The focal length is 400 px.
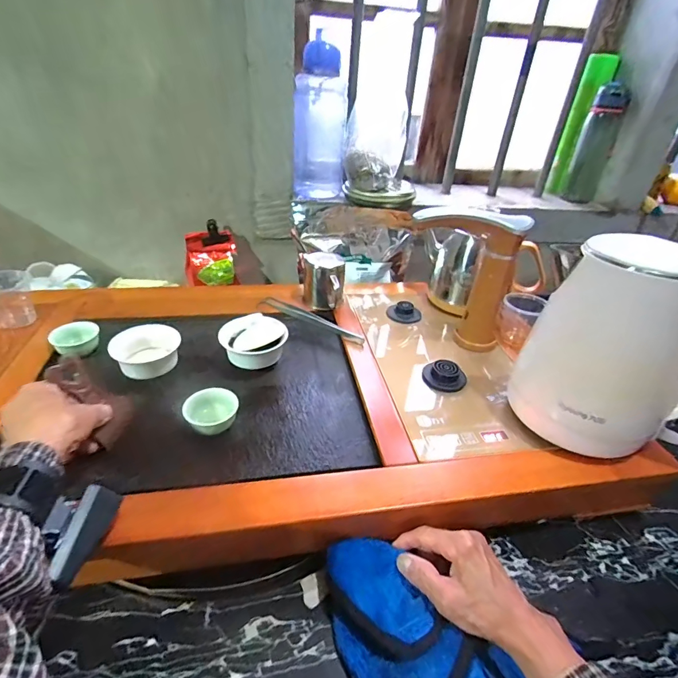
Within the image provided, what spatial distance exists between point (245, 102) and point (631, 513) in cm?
83.1

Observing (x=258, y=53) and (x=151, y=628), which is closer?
(x=151, y=628)

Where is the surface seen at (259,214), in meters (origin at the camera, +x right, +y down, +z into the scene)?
(-0.156, -0.244, 0.794)

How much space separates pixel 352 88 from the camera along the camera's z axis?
2.617ft

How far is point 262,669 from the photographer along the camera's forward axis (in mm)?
324

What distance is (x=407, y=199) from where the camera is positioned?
83.0cm

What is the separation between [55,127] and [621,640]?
101.0 cm

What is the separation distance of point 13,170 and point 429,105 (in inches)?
33.79

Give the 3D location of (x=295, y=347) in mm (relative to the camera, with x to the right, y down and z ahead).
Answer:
(-64, 12, 598)

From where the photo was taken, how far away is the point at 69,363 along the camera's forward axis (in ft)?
1.312

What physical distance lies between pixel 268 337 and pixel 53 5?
60.9 cm

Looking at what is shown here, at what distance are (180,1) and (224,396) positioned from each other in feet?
2.025

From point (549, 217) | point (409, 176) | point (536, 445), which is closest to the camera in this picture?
point (536, 445)

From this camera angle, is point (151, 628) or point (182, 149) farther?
point (182, 149)

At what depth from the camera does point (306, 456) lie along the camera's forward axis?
1.392ft

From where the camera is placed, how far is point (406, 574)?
0.355m

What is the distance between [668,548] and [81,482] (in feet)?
1.998

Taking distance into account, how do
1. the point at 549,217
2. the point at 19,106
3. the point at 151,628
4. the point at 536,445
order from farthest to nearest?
the point at 549,217
the point at 19,106
the point at 536,445
the point at 151,628

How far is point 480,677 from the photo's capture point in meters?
0.314

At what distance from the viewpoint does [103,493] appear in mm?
316

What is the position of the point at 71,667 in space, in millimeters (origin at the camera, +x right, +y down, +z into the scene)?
(-209, 257, 316)

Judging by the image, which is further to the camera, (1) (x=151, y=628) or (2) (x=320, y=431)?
(2) (x=320, y=431)

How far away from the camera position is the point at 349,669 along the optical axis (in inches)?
12.70
